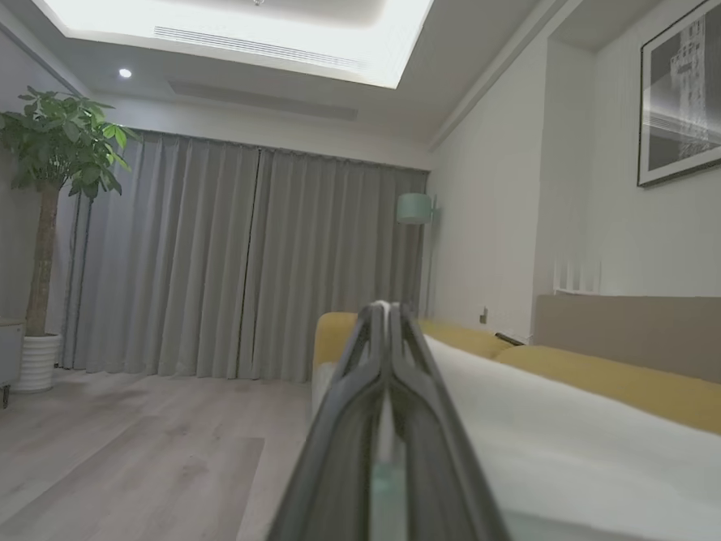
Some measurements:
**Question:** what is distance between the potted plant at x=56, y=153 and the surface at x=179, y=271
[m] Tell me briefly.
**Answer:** That's roughly 1.20m.

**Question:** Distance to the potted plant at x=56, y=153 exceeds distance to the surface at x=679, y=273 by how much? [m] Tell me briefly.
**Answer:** It's 1.19m farther away.

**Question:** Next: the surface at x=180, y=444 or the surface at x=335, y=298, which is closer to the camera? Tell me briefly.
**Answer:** Should be the surface at x=180, y=444.

